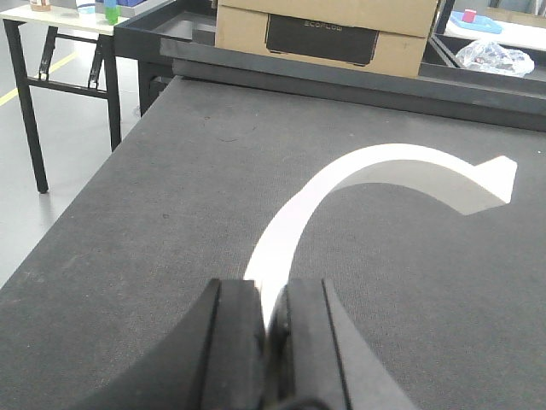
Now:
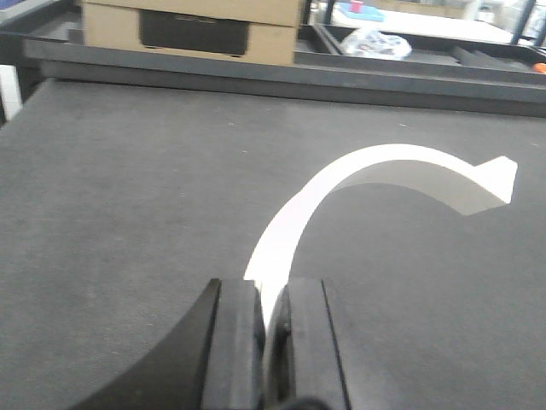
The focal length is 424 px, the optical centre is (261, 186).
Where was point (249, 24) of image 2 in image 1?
[377, 33]
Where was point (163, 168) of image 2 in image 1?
[289, 175]
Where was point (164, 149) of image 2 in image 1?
[288, 156]
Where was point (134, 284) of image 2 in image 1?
hidden
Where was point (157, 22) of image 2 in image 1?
[285, 27]
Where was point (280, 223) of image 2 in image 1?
moved
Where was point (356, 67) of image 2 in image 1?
[479, 82]
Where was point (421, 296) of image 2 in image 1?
out of view
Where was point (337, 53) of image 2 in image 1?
[453, 65]
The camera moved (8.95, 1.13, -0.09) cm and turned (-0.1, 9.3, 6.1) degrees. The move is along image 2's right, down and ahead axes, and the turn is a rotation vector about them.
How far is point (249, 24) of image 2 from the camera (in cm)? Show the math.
Match in image 1: (377, 33)
Lens distortion: small
Without the rotation = (377, 33) rotated by (0.1, -9.3, -6.1) degrees = (289, 29)
Disparity in x = 289 − 249 = 40 px
Pixels from centre = 289 − 261 = 28 px
Depth = (focal length × move right − pixels from centre × move ahead) / disparity = (424 × 8.95 − 28 × (-0.09)) / 40 = (3794.8 − (-2.52)) / 40 = 3797.32 / 40 = 94.9 cm
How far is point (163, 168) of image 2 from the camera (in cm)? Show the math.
Match in image 1: (289, 175)
Lens distortion: small
Without the rotation = (289, 175) rotated by (0.1, -9.3, -6.1) degrees = (219, 175)
Disparity in x = 219 − 163 = 56 px
Pixels from centre = 219 − 261 = -42 px
Depth = (focal length × move right − pixels from centre × move ahead) / disparity = (424 × 8.95 − (-42) × (-0.09)) / 56 = (3794.8 − 3.78) / 56 = 3791.02 / 56 = 67.7 cm
